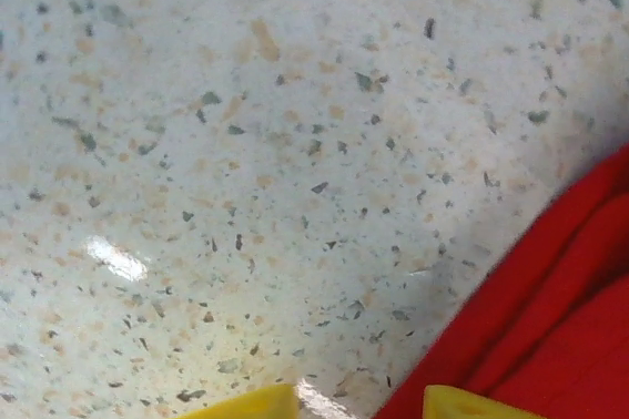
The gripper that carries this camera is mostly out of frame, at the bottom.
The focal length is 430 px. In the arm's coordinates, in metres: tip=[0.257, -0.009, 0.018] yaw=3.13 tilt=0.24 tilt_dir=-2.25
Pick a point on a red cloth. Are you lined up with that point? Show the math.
Red cloth: at (585, 331)
Where the gripper would land: (354, 381)
Error right in the image ≈ 0.055 m
Error up in the image ≈ 0.012 m
Image right, in the arm's axes = (cos(yaw), sin(yaw)) = (cos(3.13), sin(3.13)) = (-1.000, 0.012)
Image up, in the arm's axes = (-sin(yaw), cos(yaw)) = (-0.012, -1.000)
Move = error right · image right + error up · image up = 0.055 · (-1.000, 0.012) + 0.012 · (-0.012, -1.000) = (-0.055, -0.011) m
Goal = tip + move = (0.257, -0.009) + (-0.055, -0.011) = (0.202, -0.020) m
Distance to move = √((-0.055)² + (-0.011)²) = 0.056 m
Lined up (within 0.02 m)? 0.056 ≥ 0.02, so no
